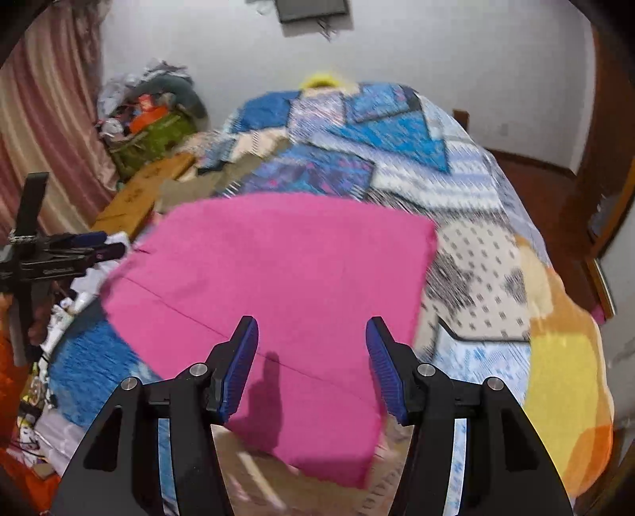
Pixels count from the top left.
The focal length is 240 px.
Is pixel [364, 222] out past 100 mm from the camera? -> Yep.
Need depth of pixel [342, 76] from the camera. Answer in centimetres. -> 117.1 cm.
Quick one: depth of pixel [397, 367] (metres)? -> 0.077 m.
